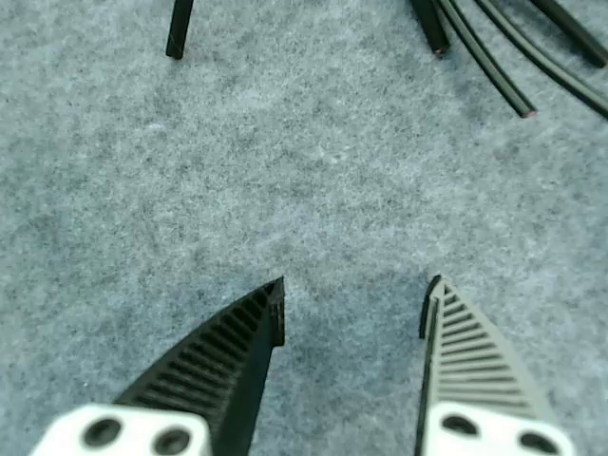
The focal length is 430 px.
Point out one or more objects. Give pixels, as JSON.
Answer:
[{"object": "cords", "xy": [484, 57]}]

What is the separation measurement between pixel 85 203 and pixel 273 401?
8.9 centimetres

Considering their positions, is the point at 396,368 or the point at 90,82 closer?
the point at 396,368

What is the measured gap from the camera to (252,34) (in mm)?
138

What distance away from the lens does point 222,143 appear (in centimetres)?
13.7

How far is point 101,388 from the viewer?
0.139m

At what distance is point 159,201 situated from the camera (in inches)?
5.50

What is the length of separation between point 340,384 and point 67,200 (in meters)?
0.107

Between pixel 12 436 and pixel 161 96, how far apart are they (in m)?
0.124

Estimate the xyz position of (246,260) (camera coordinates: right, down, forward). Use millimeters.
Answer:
(-18, 10, 134)

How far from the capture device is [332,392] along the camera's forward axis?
5.01 inches

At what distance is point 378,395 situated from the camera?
125 mm

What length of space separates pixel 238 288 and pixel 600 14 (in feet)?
0.436

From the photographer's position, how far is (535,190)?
0.400 ft

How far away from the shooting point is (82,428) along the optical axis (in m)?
0.067

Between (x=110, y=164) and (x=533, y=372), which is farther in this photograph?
(x=110, y=164)

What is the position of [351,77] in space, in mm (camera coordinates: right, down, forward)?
(14, -46, 132)
